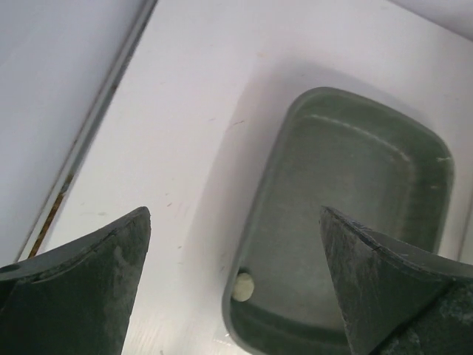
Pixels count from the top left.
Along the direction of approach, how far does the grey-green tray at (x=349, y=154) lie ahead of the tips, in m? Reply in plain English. Along where the gripper points, the separation between its tips and the grey-green tray at (x=349, y=154) is 0.226 metres.
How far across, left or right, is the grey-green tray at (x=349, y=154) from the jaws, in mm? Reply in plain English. The off-center distance of the grey-green tray at (x=349, y=154) from the gripper centerline is 172 millimetres right.
